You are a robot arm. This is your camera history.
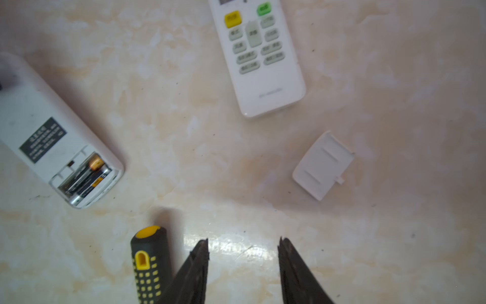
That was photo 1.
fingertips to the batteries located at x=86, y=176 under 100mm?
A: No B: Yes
A: No
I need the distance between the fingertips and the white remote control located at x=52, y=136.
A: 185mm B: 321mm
A: 185mm
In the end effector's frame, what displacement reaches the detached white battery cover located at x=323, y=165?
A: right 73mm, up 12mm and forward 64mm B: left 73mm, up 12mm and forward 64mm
A: right 73mm, up 12mm and forward 64mm
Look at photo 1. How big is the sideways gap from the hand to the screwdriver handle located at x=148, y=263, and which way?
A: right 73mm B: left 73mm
B: left 73mm
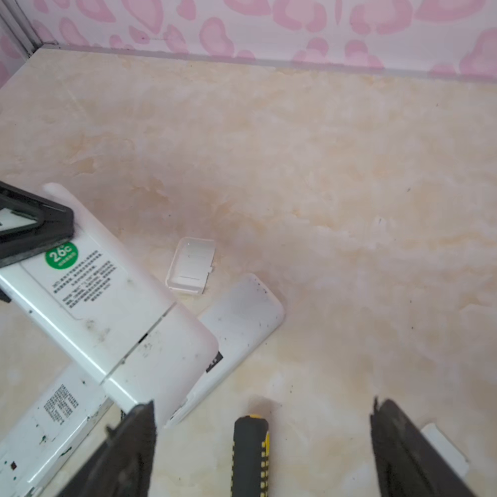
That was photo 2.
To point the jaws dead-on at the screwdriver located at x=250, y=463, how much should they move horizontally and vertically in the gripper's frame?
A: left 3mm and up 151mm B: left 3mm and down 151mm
B: left 3mm and down 151mm
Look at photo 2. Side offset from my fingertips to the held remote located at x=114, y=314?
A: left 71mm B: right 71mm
A: left 71mm
